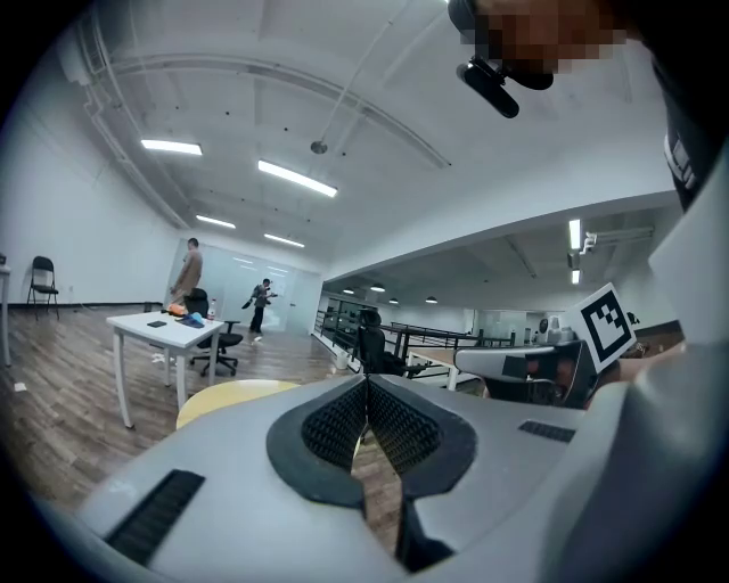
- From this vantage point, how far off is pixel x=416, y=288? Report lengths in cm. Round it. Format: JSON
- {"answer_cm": 647}
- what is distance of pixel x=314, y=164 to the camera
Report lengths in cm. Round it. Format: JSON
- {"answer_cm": 279}
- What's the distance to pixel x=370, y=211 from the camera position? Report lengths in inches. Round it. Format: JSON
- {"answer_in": 160}
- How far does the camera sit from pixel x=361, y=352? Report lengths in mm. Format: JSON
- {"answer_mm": 1728}
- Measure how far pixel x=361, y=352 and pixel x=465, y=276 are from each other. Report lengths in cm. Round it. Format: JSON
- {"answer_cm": 543}
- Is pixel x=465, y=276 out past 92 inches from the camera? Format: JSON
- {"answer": true}
